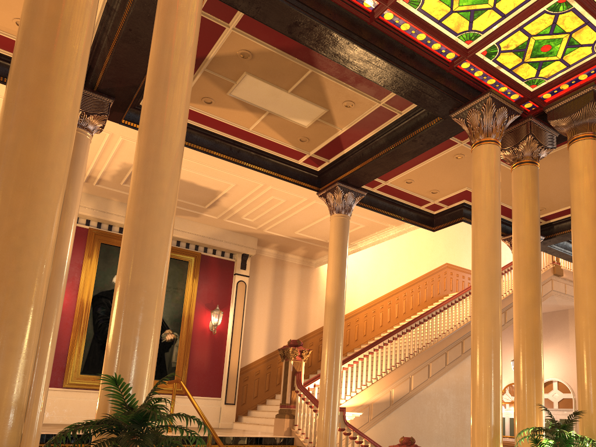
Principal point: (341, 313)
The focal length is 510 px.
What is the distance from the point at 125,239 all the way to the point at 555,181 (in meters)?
7.84

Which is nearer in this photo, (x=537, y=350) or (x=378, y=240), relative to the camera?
(x=537, y=350)

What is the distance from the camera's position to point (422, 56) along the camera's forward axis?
5.98 metres

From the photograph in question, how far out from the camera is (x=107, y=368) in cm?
347

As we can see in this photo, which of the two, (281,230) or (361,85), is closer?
(361,85)

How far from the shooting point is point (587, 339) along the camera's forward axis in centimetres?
566

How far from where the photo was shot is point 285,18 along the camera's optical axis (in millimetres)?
5205

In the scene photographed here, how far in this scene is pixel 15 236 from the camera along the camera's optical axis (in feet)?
8.02

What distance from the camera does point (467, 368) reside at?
12328 millimetres

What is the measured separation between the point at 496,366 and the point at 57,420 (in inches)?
346

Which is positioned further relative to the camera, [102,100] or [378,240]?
[378,240]

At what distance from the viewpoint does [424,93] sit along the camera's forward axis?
6300 millimetres

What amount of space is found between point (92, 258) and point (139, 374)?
858 cm

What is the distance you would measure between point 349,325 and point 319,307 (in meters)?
1.15

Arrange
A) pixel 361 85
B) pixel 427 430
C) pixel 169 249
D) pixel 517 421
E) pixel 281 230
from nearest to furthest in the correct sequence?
1. pixel 169 249
2. pixel 517 421
3. pixel 361 85
4. pixel 427 430
5. pixel 281 230

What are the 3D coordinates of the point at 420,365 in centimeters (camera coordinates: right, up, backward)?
(188, -117, -1140)

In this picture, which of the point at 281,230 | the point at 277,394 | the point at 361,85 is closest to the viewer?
the point at 361,85

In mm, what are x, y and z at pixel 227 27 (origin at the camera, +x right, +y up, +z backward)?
(-1290, 3244, -5727)

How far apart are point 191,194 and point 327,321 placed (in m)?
4.43

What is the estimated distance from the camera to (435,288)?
690 inches

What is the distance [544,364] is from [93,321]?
1377 cm

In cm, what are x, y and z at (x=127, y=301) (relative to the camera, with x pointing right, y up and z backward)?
(-147, 8, -354)

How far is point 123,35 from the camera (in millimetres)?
5533
